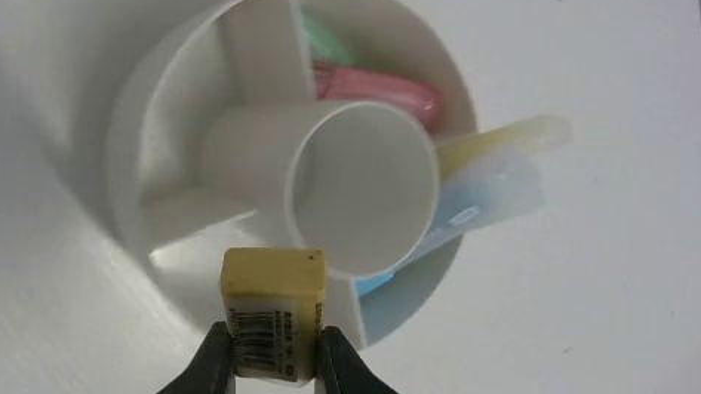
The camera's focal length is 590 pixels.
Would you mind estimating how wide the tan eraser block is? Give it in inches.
Something like 0.8 inches.
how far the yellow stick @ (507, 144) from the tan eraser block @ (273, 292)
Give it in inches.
The distance is about 5.4 inches.
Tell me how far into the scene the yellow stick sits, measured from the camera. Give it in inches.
Roughly 8.5 inches from the viewpoint.
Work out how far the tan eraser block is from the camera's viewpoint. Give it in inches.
4.6 inches or so.
